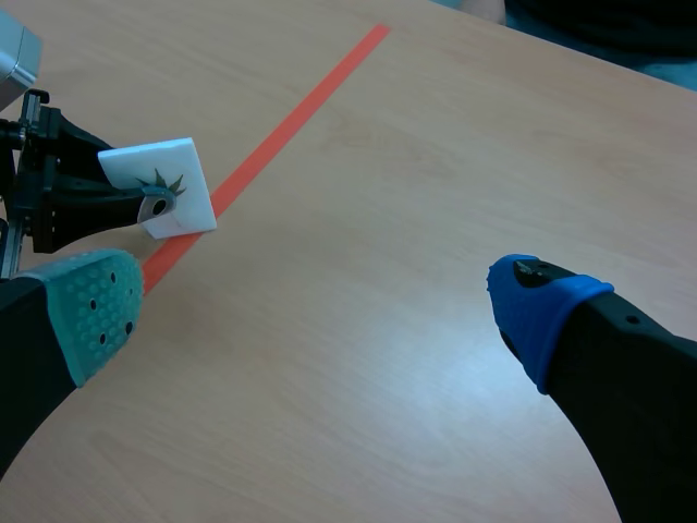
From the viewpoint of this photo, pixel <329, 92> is 44.9 cm away.
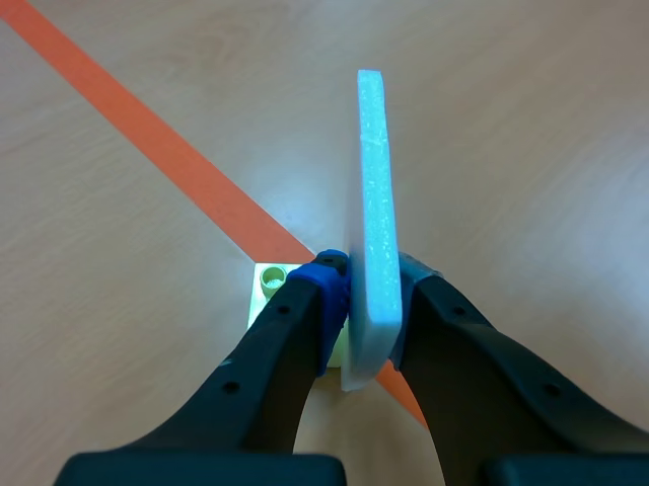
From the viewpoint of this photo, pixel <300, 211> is 17.3 cm away.
